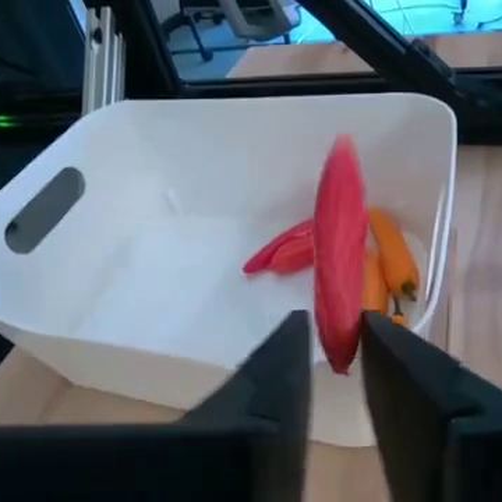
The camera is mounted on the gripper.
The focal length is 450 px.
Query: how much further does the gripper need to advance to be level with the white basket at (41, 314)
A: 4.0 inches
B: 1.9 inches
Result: A: 4.0 inches
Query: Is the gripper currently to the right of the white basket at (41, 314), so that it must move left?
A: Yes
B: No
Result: A: Yes
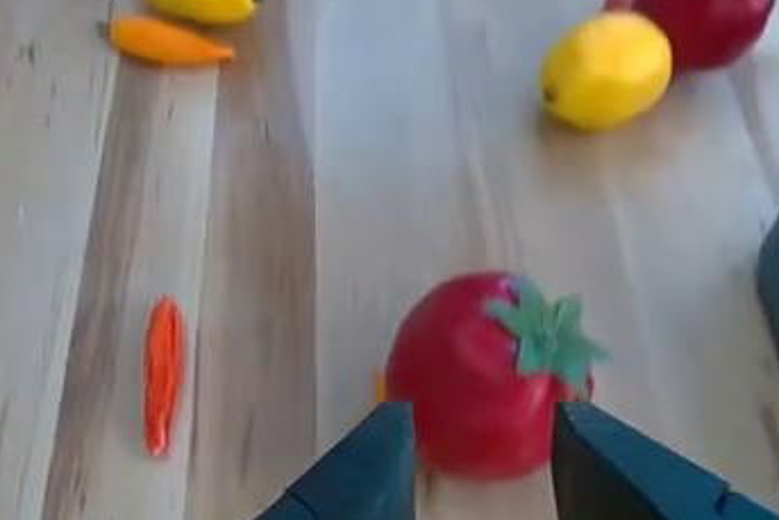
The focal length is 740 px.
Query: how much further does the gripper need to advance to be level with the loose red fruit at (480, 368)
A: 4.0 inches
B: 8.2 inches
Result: A: 4.0 inches
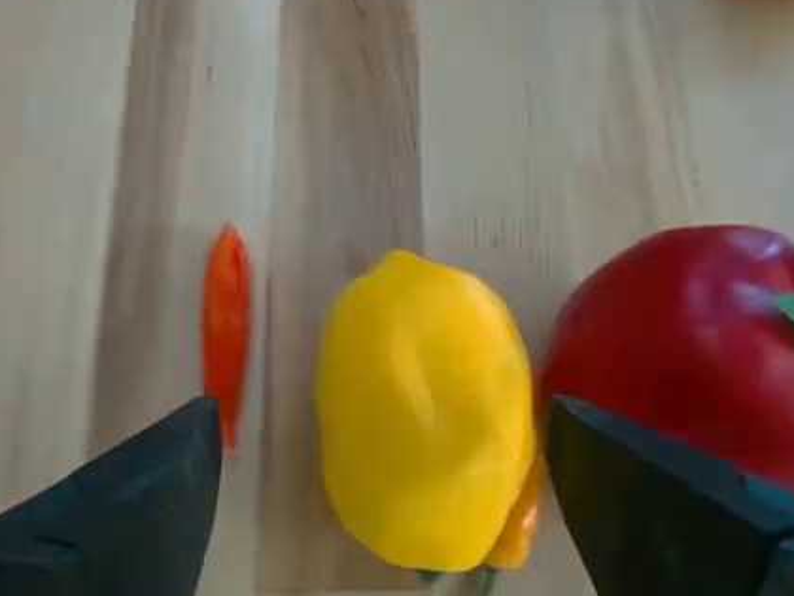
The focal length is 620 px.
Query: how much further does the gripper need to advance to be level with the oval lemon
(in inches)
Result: 0.4 inches
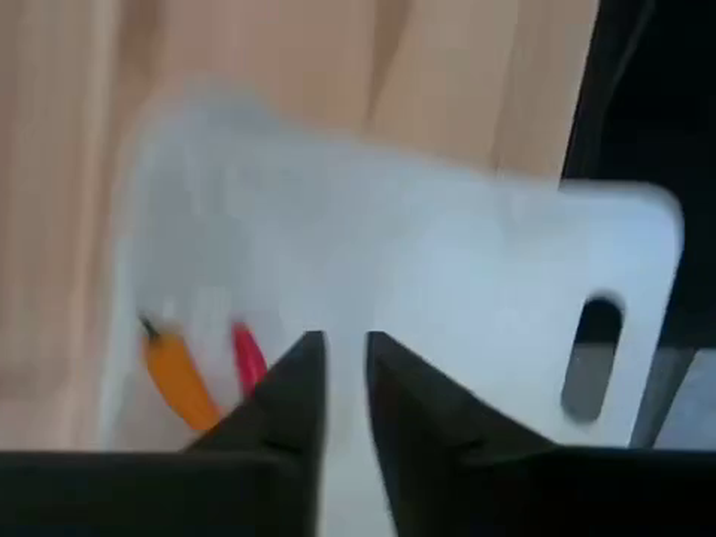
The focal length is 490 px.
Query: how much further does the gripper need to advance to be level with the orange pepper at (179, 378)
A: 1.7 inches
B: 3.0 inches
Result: B: 3.0 inches
